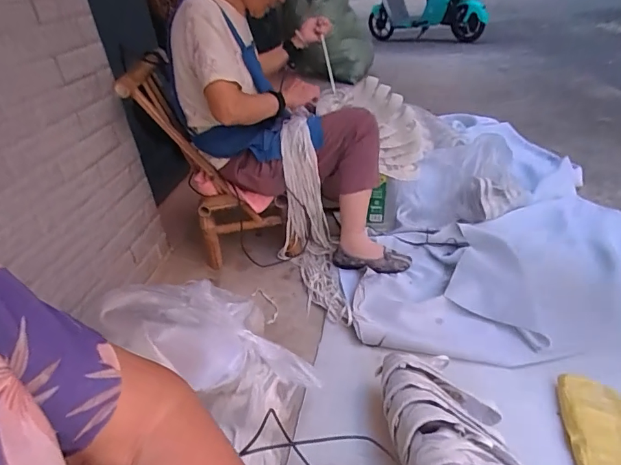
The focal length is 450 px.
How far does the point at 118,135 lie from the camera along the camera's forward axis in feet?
4.054

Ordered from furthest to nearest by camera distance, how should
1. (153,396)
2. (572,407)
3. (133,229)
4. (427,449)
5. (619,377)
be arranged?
(133,229), (619,377), (572,407), (427,449), (153,396)

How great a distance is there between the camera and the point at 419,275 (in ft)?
4.180

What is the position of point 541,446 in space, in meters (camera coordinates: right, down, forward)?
(0.427, 0.396, 0.826)

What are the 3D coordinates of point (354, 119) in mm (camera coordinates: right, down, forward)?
(112, -290, 1146)

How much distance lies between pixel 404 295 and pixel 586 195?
96.7 centimetres

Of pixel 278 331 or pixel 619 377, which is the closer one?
pixel 619 377

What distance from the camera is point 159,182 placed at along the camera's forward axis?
1.465m

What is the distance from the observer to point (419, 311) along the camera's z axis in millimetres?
1142

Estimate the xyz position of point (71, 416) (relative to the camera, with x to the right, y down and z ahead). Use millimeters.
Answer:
(-125, 96, 235)

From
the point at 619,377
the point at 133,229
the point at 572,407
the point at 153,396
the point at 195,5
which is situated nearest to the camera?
the point at 153,396

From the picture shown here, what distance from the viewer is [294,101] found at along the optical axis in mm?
1290

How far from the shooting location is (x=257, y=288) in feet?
4.259

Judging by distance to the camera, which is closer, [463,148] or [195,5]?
[195,5]

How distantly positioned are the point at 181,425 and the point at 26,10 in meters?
1.049

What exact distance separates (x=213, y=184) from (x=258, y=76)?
32.8 cm

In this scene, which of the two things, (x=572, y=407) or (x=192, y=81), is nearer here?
(x=572, y=407)

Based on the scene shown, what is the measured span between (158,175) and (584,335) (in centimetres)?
128.3

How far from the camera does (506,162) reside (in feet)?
4.823

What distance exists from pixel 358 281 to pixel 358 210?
21.1 cm

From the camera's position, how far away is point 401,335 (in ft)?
3.609

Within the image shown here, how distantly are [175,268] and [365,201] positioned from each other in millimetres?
678

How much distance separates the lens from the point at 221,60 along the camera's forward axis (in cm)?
110.4
